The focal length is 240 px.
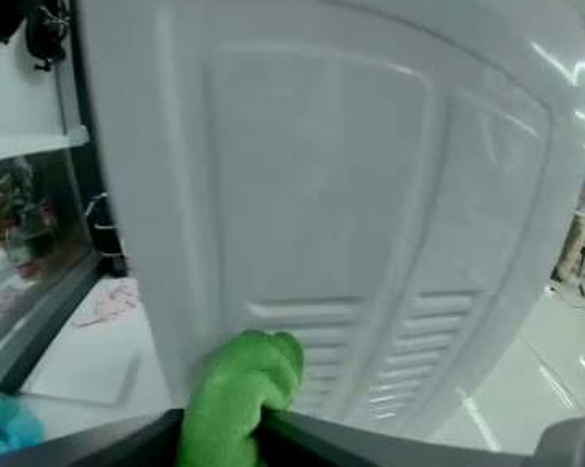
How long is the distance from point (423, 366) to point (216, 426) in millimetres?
138

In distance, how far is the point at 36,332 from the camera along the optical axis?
271 millimetres

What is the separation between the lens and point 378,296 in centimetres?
10.7

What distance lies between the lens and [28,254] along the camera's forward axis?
470 mm

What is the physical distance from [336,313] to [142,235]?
8.5 centimetres

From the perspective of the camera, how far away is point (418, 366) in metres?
0.139

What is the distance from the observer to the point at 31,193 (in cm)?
47.2

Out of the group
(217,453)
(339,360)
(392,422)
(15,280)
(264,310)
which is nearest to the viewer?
(217,453)

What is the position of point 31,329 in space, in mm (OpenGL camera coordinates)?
(-514, -170, -273)

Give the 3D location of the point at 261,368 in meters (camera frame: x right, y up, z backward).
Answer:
(-0.010, -0.054, -0.087)

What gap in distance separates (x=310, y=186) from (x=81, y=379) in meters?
0.467

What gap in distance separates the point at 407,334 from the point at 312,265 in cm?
7.4

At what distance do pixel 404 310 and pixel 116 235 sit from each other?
2.270 feet

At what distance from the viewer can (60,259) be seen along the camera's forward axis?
55.3 cm

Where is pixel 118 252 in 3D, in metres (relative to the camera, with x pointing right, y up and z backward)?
(-0.489, -0.035, -0.572)

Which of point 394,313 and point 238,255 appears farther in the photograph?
point 394,313

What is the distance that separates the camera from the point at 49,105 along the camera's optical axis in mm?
433

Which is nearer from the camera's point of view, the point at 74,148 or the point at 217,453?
the point at 217,453

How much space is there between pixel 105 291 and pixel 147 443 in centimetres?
63.8

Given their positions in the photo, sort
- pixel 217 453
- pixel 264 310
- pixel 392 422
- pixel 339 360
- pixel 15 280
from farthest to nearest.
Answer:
pixel 15 280 > pixel 392 422 > pixel 339 360 > pixel 264 310 > pixel 217 453

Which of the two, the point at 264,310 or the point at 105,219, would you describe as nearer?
the point at 264,310

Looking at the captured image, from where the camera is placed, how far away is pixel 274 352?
0.305 ft

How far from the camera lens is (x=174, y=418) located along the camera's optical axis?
65mm
